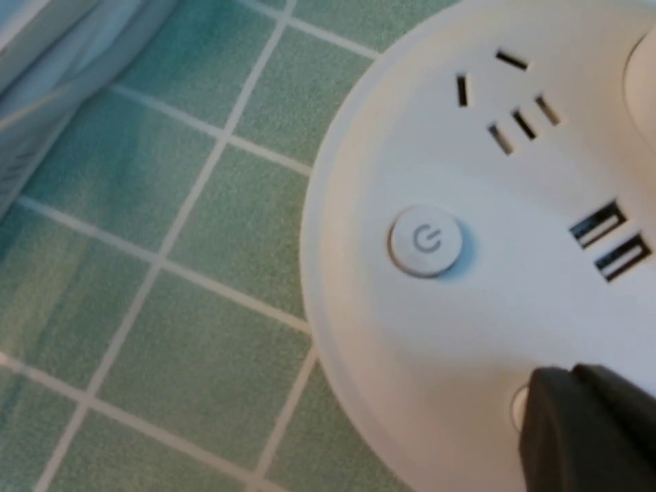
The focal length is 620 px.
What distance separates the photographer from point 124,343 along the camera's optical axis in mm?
158

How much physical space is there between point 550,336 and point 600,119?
4.8cm

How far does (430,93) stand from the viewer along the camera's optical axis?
0.136 metres

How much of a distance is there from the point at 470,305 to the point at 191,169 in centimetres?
8.3

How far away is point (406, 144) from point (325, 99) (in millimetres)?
43

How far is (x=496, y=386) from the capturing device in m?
0.123

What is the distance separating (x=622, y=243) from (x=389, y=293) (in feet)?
0.163

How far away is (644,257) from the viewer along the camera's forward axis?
128mm

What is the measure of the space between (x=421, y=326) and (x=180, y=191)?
0.250 feet

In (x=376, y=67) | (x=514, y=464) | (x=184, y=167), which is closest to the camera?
(x=514, y=464)

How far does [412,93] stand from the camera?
137 millimetres

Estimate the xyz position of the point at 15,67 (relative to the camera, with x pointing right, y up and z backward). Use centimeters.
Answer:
(-7.6, 4.3, -15.3)

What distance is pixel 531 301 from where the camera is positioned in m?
0.126

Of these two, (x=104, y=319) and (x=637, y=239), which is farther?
(x=104, y=319)

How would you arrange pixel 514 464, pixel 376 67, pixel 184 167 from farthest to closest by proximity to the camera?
pixel 184 167
pixel 376 67
pixel 514 464

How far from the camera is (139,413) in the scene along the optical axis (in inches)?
6.08

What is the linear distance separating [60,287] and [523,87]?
122 millimetres

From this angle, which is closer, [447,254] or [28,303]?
[447,254]

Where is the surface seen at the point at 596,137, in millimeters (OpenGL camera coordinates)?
(57, 23, -132)

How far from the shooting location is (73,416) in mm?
155

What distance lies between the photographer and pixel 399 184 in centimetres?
13.2

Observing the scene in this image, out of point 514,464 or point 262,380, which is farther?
point 262,380

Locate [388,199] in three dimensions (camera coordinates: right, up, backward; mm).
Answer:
(13, 10, -131)
